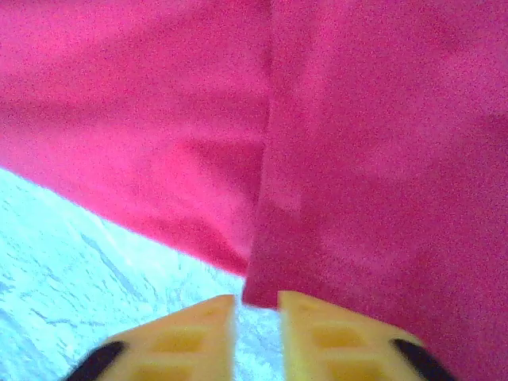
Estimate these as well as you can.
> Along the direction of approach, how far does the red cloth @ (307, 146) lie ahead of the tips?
Looks like 3.7 cm.
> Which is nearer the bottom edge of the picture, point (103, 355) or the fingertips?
Point (103, 355) is nearer the bottom of the picture than the fingertips.
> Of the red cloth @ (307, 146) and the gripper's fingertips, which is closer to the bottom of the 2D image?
The gripper's fingertips are closer to the bottom edge than the red cloth @ (307, 146).
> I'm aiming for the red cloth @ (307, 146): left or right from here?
Going by the photo, right.
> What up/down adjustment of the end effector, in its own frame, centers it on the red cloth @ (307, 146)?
It's 3.9 cm up.
